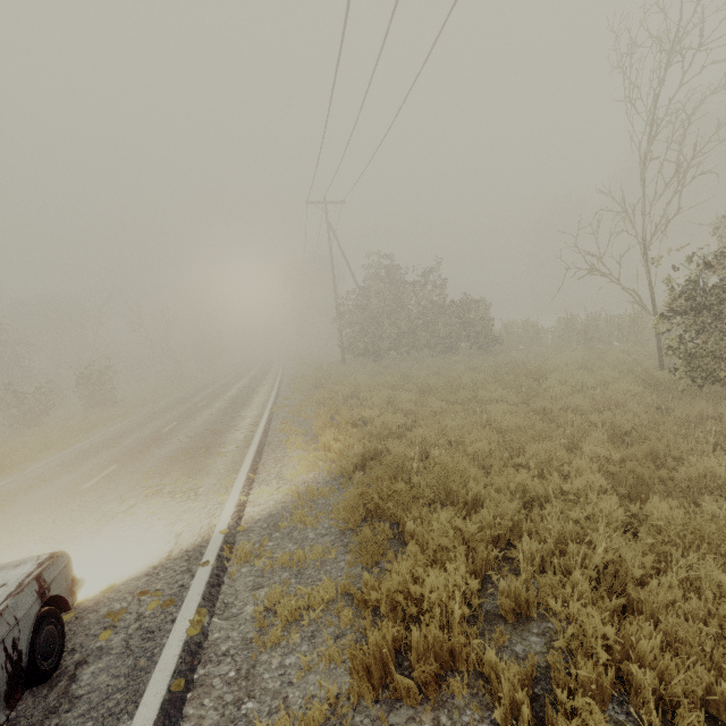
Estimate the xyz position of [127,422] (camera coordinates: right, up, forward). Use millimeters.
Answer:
(-11256, -2848, 17359)

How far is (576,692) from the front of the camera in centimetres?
241

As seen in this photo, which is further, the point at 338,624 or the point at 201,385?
the point at 201,385

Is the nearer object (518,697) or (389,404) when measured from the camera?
(518,697)

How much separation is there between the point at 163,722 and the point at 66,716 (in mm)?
825

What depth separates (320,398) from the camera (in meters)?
14.4

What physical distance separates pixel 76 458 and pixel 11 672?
428 inches

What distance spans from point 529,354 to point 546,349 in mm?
926

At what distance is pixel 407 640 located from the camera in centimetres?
316

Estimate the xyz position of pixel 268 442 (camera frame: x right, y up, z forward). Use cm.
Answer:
(-264, -223, 1013)

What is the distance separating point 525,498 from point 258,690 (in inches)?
148

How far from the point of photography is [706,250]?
3447 centimetres

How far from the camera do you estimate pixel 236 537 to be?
5371mm

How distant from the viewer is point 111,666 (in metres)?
3.27

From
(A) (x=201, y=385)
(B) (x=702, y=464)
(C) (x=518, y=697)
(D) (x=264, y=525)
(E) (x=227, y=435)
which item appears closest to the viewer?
(C) (x=518, y=697)

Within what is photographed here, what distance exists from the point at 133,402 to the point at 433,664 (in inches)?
1136

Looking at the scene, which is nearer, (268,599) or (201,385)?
(268,599)

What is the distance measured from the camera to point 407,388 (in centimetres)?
1395

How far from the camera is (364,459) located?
7273mm

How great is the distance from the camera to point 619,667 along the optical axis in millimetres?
2676

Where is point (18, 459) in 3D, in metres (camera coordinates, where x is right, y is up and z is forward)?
(-12.48, -3.52, 13.16)

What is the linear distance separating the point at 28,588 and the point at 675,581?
18.1 feet

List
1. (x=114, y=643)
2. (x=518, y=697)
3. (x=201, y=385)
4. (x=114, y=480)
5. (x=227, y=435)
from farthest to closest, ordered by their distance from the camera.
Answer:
(x=201, y=385) → (x=227, y=435) → (x=114, y=480) → (x=114, y=643) → (x=518, y=697)
